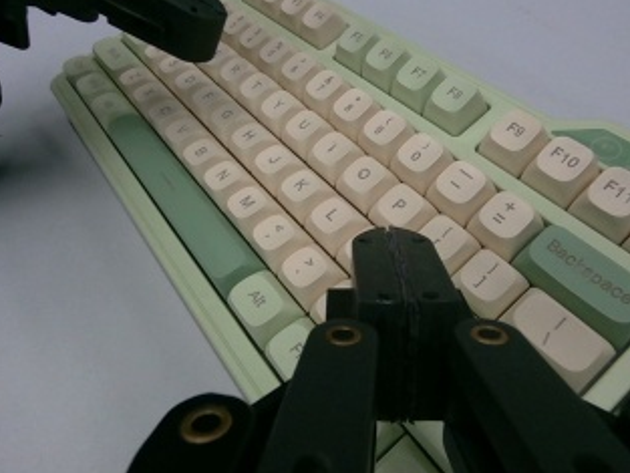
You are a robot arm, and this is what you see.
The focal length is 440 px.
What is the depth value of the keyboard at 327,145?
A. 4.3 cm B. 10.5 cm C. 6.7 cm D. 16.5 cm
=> D.
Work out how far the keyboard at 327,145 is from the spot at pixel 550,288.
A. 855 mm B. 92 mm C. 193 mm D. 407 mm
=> B.
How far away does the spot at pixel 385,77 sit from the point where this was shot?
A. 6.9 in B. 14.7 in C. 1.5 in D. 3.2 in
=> A.
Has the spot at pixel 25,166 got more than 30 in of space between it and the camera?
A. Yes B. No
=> B.
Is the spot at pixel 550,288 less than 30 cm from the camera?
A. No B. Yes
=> B.
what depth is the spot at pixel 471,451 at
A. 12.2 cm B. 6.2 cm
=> B.
